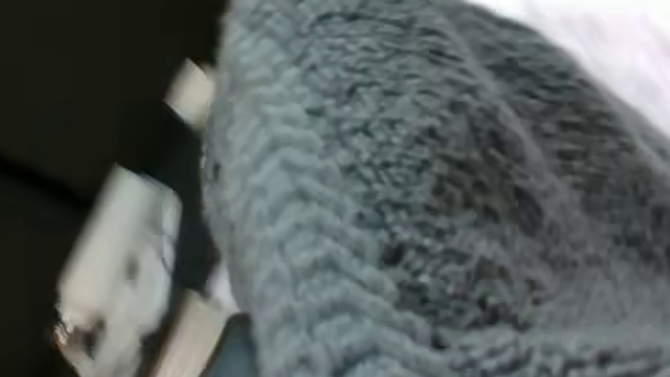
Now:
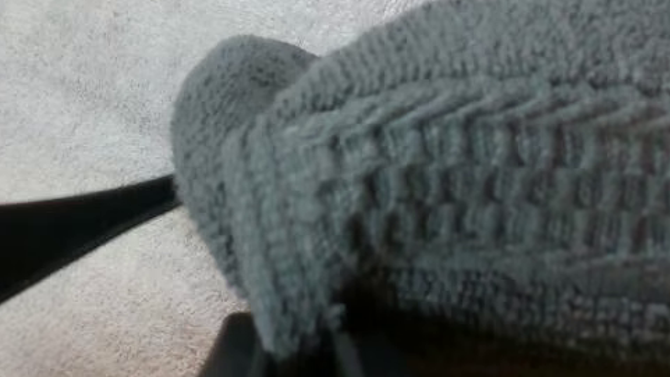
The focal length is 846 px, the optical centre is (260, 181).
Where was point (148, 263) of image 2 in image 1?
out of view
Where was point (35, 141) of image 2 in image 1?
out of view
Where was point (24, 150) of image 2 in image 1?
out of view
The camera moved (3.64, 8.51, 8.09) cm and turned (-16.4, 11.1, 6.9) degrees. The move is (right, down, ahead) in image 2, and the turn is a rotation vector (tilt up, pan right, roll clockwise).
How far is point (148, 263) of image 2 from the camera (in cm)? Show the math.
In image 1: out of view, so can't triangulate
Depth by eye ≈ 40.6 cm
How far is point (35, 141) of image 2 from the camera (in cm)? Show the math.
In image 1: out of view, so can't triangulate
Depth by eye ≈ 46.2 cm
